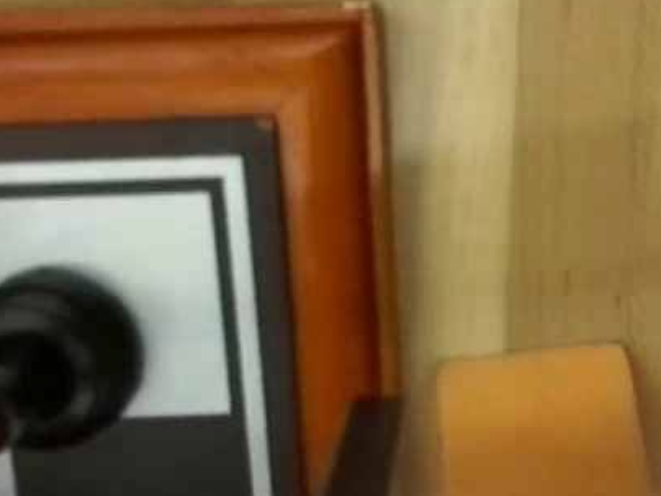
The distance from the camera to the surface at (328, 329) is 8.6 inches.
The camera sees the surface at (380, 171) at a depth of 8.5 inches.
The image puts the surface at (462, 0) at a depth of 8.7 inches.
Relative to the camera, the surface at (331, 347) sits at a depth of 8.6 inches.
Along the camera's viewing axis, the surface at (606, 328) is 9.0 inches out.
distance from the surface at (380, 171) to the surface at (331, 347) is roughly 1.3 inches
